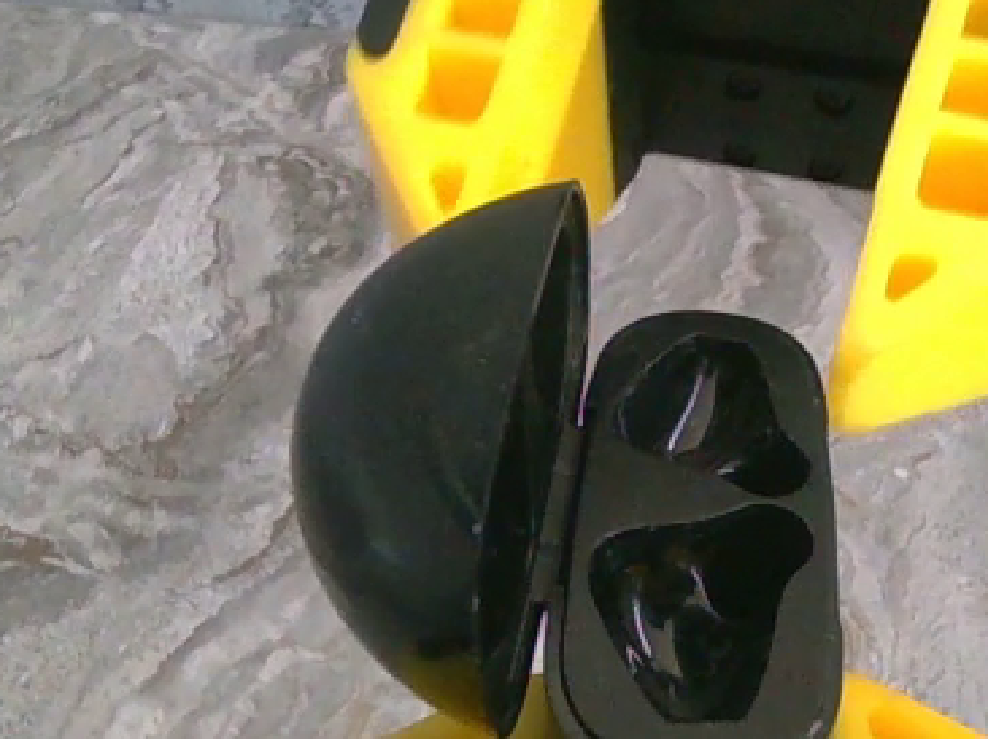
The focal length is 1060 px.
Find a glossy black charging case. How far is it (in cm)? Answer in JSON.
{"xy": [654, 513], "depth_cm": 8.1}
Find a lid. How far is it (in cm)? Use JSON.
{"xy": [438, 411], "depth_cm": 6.9}
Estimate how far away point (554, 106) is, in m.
0.13
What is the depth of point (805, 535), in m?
0.08
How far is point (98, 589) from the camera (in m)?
0.33
